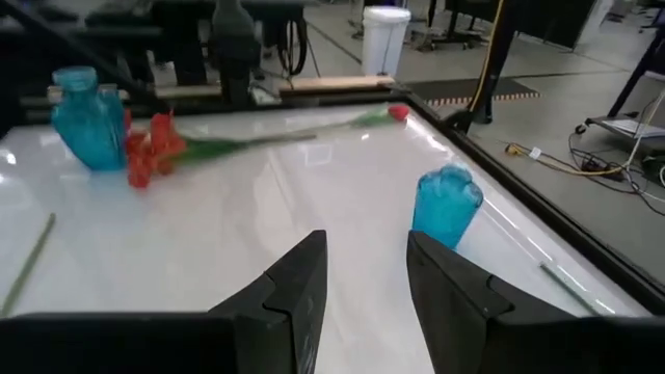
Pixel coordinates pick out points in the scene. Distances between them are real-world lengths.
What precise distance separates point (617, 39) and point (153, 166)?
22.545 feet

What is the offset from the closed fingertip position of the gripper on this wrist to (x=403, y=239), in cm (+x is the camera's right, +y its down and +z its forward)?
(7.2, 4.3, 30.6)

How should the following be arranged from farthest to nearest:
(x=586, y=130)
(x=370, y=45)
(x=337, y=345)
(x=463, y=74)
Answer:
(x=463, y=74) > (x=370, y=45) > (x=586, y=130) > (x=337, y=345)

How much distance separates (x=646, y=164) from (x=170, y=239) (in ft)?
10.572

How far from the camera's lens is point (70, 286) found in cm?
32.5

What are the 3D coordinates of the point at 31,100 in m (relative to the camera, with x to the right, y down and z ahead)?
(-0.541, -0.158, 0.588)

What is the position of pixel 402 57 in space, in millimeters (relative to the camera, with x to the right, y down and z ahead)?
(871, -1748, 4437)

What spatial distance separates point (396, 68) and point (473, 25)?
2697 mm

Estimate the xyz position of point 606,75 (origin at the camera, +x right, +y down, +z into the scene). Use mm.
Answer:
(3495, -1484, 4308)

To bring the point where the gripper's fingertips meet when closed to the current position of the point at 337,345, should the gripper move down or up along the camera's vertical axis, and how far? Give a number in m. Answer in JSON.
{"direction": "down", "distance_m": 0.120}

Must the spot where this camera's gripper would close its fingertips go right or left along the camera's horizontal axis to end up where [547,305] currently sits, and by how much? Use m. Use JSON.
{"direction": "right", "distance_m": 0.028}

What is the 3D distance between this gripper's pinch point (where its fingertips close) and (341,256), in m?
0.282

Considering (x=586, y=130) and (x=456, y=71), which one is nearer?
(x=586, y=130)

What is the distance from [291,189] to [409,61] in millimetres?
4298

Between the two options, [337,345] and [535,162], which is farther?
[535,162]

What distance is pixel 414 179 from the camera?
525 millimetres

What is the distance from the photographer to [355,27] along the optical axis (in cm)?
559.2

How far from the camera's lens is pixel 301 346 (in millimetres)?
67

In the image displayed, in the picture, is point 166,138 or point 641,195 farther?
point 641,195

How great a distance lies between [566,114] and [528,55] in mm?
2244

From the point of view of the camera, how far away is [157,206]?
0.428 meters

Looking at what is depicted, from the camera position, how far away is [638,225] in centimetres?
190.6

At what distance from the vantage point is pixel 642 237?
5.977ft

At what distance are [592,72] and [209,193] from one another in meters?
5.551

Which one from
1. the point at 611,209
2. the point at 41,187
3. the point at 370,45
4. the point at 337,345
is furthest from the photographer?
the point at 370,45

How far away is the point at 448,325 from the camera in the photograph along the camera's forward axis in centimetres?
7.4

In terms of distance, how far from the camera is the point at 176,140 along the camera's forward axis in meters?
0.487
